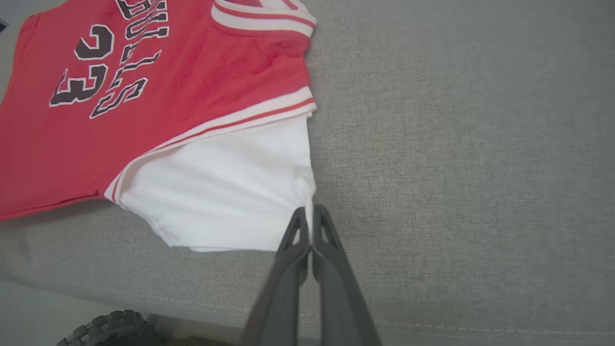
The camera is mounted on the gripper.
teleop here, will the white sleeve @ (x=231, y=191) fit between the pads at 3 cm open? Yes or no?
No

